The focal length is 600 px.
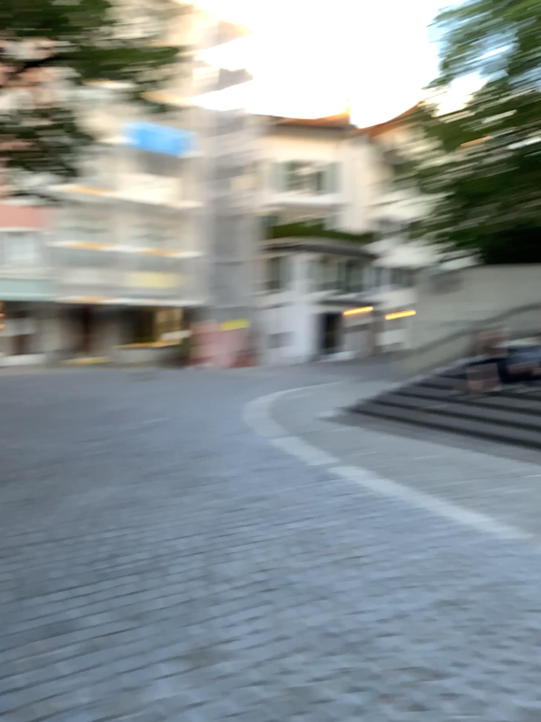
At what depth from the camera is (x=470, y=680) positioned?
2.61 metres

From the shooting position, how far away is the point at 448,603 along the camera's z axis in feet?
11.1

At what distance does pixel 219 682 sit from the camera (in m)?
2.49

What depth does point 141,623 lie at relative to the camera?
299 centimetres

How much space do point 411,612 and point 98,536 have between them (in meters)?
2.20

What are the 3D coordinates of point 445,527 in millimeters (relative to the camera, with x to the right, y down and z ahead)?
(1388, 1375, 4770)

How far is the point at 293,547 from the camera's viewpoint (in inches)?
163

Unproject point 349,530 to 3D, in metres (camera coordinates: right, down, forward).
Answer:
(0.60, 1.33, 4.55)

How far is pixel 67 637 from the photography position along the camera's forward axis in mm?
2832

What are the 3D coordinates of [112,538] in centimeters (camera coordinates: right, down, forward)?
(-109, 129, 420)

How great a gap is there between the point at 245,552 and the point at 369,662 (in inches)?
57.3

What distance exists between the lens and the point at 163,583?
3475mm

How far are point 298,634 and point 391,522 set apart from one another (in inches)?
80.8

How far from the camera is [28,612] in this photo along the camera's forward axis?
122 inches

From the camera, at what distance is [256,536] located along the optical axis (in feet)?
14.3
